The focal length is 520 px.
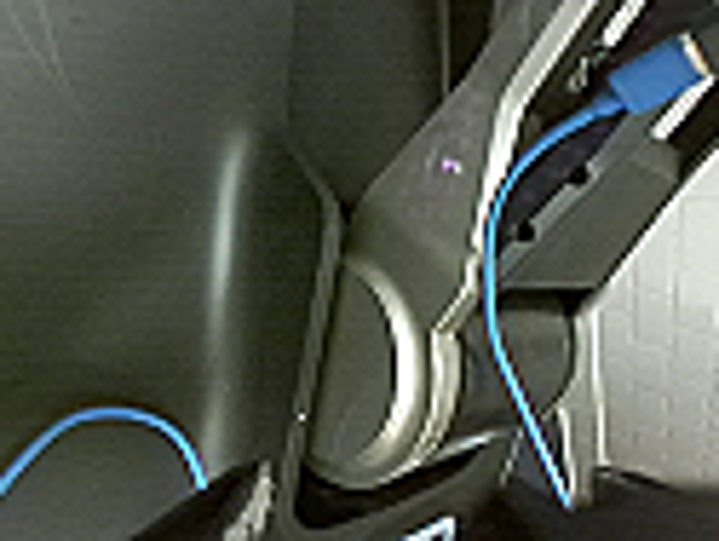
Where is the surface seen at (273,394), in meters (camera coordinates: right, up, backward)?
(-0.045, -0.064, -0.263)

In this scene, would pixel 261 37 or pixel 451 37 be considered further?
pixel 451 37

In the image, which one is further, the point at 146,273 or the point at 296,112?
the point at 296,112

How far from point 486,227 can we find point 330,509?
0.20m

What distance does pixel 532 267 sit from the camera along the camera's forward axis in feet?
0.77

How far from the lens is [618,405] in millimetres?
1358

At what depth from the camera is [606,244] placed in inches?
10.48

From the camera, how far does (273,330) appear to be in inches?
10.24

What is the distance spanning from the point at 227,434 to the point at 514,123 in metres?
0.20

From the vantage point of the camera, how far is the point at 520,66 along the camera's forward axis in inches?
8.76

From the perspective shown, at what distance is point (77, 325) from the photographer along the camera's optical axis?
0.21 meters

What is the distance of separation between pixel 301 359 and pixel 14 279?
130 millimetres

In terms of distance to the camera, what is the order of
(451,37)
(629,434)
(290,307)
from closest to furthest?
(290,307)
(451,37)
(629,434)

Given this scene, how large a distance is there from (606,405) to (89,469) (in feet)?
4.67

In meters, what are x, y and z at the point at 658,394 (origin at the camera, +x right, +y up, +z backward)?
(0.693, -0.289, -1.237)

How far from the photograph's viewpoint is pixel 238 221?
0.26 metres

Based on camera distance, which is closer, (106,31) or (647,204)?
(106,31)

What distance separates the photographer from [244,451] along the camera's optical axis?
0.883 feet

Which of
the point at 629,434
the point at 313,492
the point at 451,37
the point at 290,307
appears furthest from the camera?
the point at 629,434

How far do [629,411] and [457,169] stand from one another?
135.1 centimetres

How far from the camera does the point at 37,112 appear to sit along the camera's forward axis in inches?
7.73

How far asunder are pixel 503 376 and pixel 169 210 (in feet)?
0.60

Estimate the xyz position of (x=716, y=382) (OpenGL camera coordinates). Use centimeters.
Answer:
(73.2, -23.2, -110.3)
